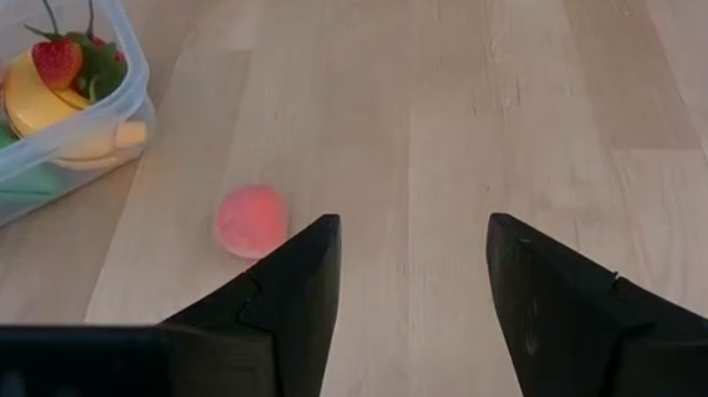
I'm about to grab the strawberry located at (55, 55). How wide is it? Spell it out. two centimetres
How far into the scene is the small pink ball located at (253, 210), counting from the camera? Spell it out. twenty centimetres
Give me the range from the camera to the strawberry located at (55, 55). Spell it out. twenty-three centimetres
